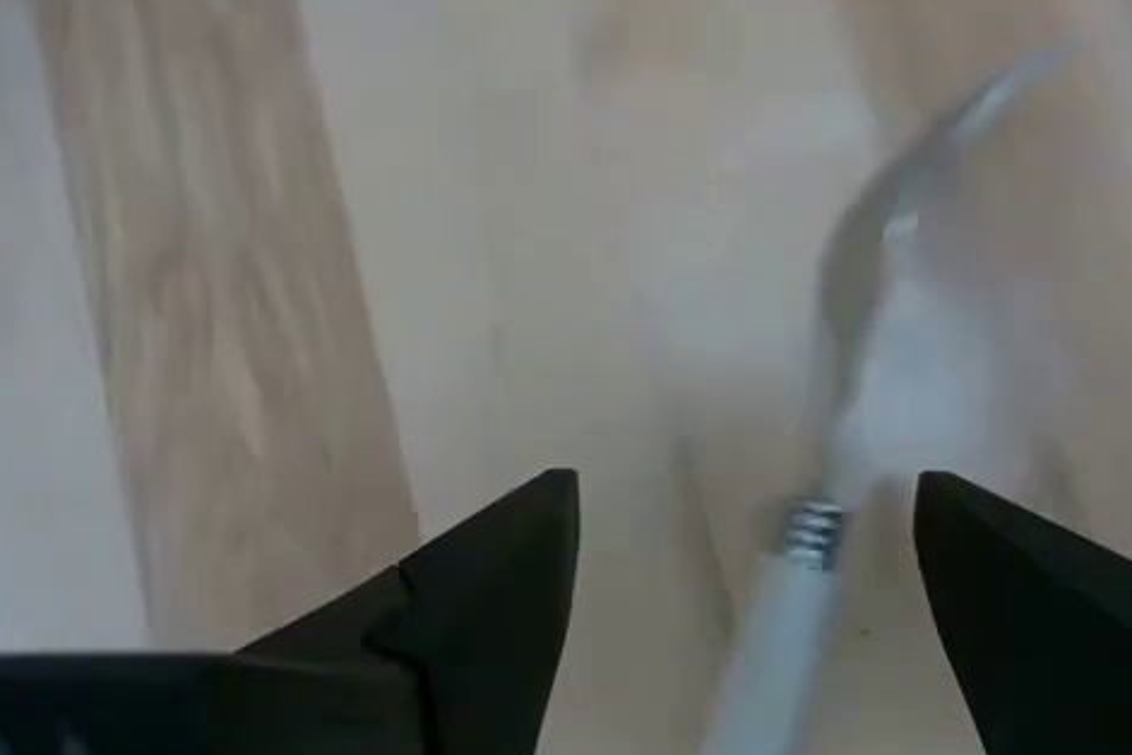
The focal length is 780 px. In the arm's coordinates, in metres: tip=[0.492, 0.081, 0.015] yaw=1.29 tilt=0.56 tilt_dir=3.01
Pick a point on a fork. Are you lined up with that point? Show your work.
Fork: at (847, 438)
Going straight down, the gripper lands at: (754, 507)
Offset right in the picture ≈ 0.015 m
Offset up in the picture ≈ 0.010 m
Picture right, in the arm's axes = (cos(yaw), sin(yaw)) = (cos(1.29), sin(1.29)) = (0.277, 0.961)
Picture up, in the arm's axes = (-sin(yaw), cos(yaw)) = (-0.961, 0.277)
Move = offset right * picture right + offset up * picture up = 0.015 * (0.277, 0.961) + 0.010 * (-0.961, 0.277) = (-0.005, 0.017) m
Goal = tip + move = (0.492, 0.081) + (-0.005, 0.017) = (0.487, 0.098) m
Length of the move = sqrt((-0.005)^2 + 0.017^2) = 0.018 m
Lined up (within 0.02 m)? 0.018 < 0.02, so yes
